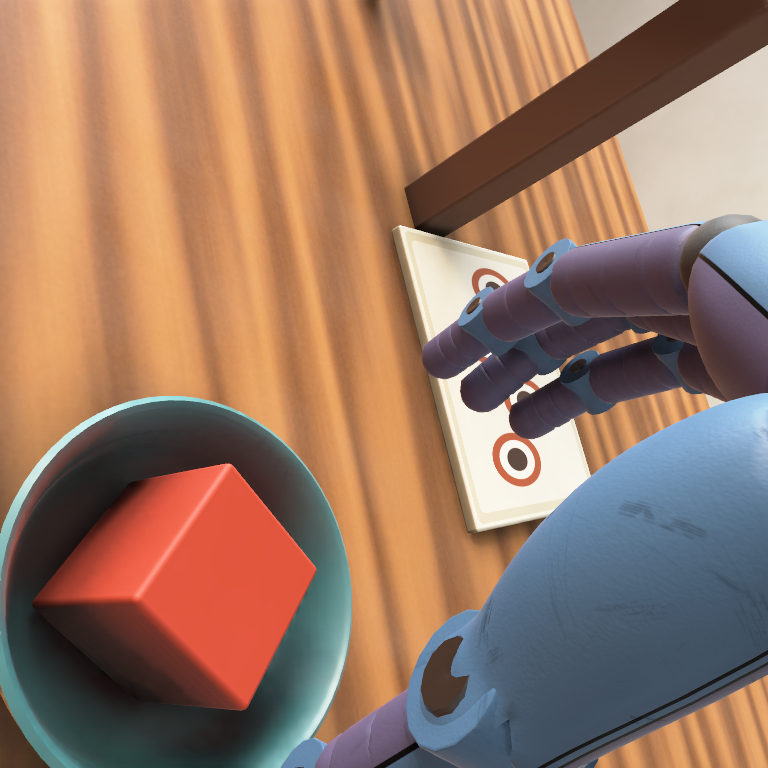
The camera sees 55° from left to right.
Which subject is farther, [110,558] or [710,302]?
[110,558]

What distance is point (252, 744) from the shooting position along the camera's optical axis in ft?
0.748

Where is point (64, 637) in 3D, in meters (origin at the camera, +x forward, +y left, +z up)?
(0.221, 0.096, -0.076)

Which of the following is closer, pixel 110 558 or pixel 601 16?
pixel 110 558

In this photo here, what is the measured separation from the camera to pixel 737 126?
2.281 meters

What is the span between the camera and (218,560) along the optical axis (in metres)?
0.206

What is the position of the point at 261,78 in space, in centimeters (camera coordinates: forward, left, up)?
(39.1, 6.5, 16.3)

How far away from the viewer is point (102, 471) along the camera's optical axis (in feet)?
0.780

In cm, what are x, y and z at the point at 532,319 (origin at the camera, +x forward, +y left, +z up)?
(18.9, -3.8, 1.7)

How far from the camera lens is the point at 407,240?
42.6 centimetres

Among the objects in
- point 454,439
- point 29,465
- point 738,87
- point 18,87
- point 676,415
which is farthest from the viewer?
point 738,87

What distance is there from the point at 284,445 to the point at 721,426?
0.190 metres

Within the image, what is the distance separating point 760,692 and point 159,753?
1.778ft

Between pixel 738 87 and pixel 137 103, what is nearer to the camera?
pixel 137 103

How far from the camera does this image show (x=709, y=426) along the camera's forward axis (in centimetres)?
8.5

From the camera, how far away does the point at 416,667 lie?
0.112m

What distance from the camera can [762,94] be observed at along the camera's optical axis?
223.5 centimetres

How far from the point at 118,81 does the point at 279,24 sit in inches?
5.35

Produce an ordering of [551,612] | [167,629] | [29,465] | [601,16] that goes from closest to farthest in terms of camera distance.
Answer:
[551,612] < [167,629] < [29,465] < [601,16]

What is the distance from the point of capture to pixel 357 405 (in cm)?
36.1

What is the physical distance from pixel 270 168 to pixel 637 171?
2393 mm

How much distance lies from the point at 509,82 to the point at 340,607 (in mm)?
522

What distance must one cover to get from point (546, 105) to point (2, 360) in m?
0.294
